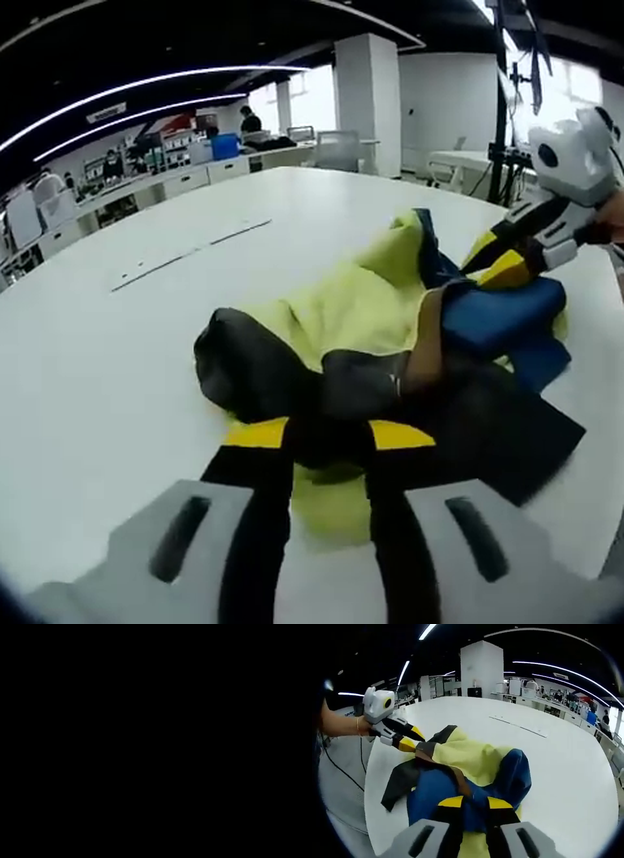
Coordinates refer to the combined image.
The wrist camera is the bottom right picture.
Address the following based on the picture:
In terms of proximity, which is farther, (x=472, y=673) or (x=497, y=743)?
(x=472, y=673)

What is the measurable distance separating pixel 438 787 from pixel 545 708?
476.4 centimetres

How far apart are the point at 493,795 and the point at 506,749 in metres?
0.07

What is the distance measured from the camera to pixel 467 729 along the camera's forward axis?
36.4cm

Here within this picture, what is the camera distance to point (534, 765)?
205 millimetres

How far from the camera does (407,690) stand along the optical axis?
14.126 ft

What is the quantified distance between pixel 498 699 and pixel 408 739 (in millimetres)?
3088

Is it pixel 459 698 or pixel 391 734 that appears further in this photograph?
pixel 459 698

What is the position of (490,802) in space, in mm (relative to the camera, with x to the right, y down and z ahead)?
(18, 55, 94)

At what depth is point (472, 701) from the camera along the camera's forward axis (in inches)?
35.53

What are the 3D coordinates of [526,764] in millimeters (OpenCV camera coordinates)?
(76, 22, 130)

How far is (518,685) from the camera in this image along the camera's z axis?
6.006ft

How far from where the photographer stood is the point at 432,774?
0.14m

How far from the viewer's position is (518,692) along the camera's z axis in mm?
1948

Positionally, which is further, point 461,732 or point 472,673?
point 472,673

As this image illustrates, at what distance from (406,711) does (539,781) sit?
121.3 cm

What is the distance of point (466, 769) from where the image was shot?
18.0cm

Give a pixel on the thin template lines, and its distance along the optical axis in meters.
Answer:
[533,732], 0.342 meters
